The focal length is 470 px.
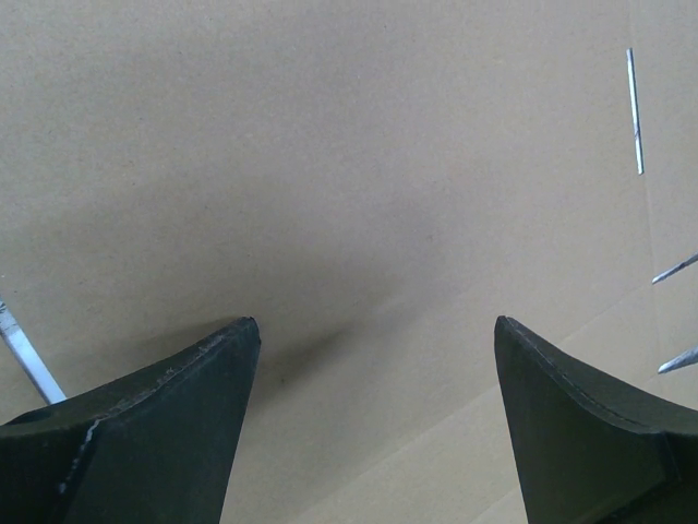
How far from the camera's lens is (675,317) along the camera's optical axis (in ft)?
0.84

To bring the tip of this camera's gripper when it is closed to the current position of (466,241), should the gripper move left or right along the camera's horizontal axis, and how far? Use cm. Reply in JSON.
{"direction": "right", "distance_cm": 3.9}

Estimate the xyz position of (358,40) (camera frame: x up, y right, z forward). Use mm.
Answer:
(72, 3, 154)

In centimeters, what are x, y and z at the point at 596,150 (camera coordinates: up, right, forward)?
(5.2, 11.4, 20.7)

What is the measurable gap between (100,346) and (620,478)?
0.13 metres

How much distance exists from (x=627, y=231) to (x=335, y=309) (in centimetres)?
16.0

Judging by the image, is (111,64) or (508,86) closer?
(111,64)

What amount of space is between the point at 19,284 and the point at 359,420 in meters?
0.12

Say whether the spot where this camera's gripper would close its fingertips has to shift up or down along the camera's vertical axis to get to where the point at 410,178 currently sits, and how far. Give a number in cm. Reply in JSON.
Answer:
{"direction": "up", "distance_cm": 5.1}

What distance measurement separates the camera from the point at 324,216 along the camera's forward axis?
160 millimetres

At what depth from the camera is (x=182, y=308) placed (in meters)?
0.15

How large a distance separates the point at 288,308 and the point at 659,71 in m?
0.21

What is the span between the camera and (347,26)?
15.2 centimetres

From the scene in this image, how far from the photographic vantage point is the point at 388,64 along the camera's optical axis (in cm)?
16.0

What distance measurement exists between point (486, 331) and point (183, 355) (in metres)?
0.13

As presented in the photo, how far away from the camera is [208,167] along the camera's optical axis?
14.3 centimetres

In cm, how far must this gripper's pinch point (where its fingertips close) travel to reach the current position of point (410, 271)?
3.7

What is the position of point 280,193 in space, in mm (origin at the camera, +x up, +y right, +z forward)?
(22, -21, 153)

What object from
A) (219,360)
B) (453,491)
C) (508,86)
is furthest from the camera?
(453,491)

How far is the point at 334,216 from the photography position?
0.530 feet

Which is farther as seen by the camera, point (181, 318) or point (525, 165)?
point (525, 165)

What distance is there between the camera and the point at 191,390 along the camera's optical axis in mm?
103

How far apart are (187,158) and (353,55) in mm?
62

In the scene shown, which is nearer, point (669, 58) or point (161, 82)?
point (161, 82)

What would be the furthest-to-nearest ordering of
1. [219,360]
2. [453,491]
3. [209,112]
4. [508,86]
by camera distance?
[453,491]
[508,86]
[209,112]
[219,360]

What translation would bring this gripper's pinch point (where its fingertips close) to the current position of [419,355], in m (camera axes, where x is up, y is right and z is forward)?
(-0.017, 0.020, 0.037)

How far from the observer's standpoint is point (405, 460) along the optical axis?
0.632 feet
